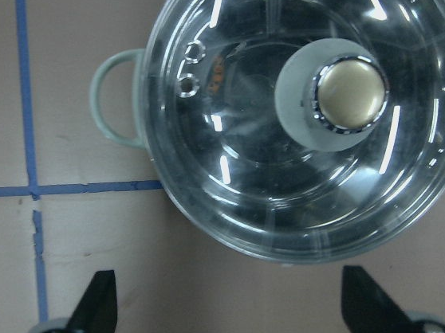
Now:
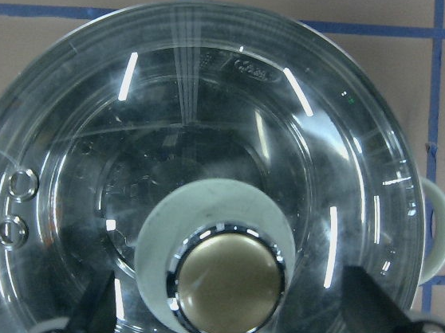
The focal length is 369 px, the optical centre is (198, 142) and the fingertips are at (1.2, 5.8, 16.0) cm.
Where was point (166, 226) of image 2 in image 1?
[298, 70]
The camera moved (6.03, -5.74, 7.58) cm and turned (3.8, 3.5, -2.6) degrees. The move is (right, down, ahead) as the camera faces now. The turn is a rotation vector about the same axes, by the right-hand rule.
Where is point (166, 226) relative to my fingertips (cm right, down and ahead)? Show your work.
In image 1: (298, 70)
Lens distortion: small
Corrected for the turn = (298, 70) rotated by (-3.8, -3.5, 2.6) degrees = (276, 100)
Shift in y = 100 - 226 = -126 px
Pixels from centre = 100 - 142 = -42 px
Depth = (focal length * move down - pixels from centre * move ahead) / shift = (369 * (-5.74) - (-42) * 7.58) / (-126) = (-2118.06 - (-318.36)) / (-126) = -1799.7 / (-126) = 14.3 cm
Right of the camera = (x - centre x) * depth / focal length = (166 - 198) * 14.3 / 369 = -1.2 cm
Down from the camera = (y - centre y) * depth / focal length = (226 - 142) * 14.3 / 369 = 3.3 cm
Offset = (right, down, depth) - fingertips = (-1.2, 3.3, 14.3) - (1.2, 5.8, 16.0) = (-2.4, -2.5, -1.7) cm
Between the fingers? no
